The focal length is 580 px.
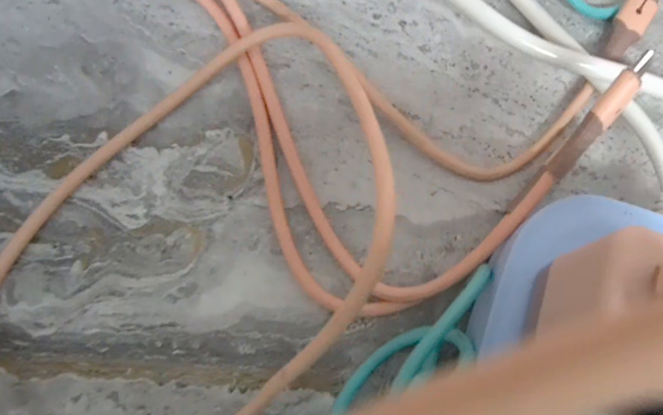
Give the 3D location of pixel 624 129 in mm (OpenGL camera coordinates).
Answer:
(96, 24, -174)

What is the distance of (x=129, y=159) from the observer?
0.586ft

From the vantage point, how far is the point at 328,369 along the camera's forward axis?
0.166 m

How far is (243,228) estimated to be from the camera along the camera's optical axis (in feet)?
0.571

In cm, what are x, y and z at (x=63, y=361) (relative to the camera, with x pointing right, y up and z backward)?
(-6.3, -3.5, -17.0)

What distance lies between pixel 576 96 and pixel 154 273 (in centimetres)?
13.3

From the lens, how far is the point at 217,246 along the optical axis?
174 millimetres

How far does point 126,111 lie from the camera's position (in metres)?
0.181

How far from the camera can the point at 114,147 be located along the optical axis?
17.7cm

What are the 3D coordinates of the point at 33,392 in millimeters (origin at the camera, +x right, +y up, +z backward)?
(-69, -42, -170)

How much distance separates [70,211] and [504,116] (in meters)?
0.122

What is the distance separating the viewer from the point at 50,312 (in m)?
0.173

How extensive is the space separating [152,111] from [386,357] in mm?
91

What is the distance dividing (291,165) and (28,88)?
0.071 metres

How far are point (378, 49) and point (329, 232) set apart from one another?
2.19 inches

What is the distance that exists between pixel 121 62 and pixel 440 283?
10.7 cm

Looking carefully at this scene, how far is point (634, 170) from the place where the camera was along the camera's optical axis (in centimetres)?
17.1

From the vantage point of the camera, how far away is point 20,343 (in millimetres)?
172
